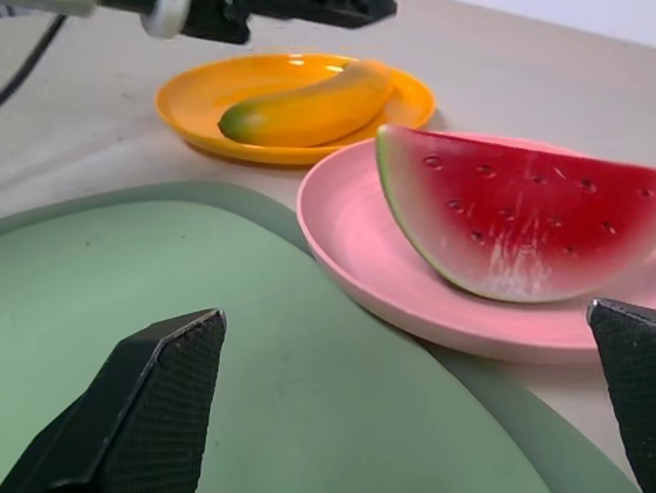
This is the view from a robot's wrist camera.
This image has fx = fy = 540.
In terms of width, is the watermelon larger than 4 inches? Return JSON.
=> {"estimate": false}
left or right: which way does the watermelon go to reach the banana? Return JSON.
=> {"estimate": "left"}
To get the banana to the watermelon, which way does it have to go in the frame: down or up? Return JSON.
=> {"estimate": "down"}
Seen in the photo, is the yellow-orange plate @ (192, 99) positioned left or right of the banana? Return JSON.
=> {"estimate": "left"}
